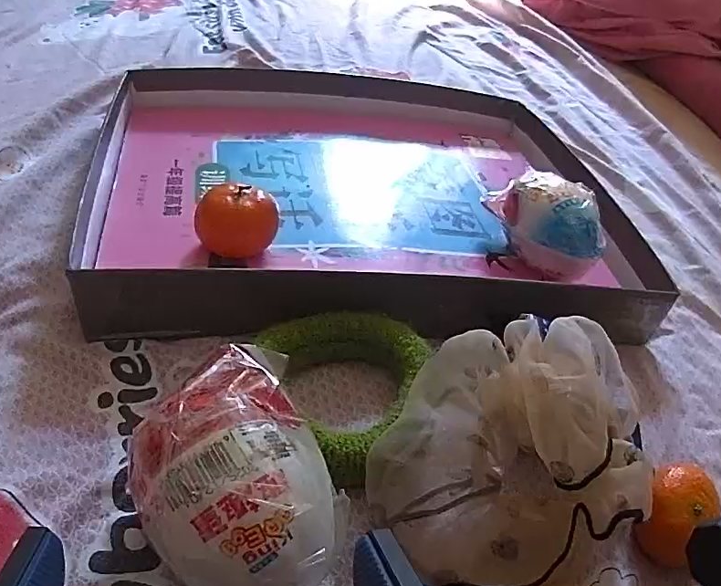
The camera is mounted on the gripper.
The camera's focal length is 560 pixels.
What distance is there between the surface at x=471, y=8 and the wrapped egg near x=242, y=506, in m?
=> 0.788 metres
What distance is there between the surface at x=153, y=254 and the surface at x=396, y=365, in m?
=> 0.123 metres
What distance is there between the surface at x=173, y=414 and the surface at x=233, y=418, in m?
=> 0.016 metres
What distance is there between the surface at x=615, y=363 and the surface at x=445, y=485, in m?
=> 0.077 metres
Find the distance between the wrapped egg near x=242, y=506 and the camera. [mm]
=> 123 millimetres
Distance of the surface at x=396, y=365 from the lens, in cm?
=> 21.8 centimetres
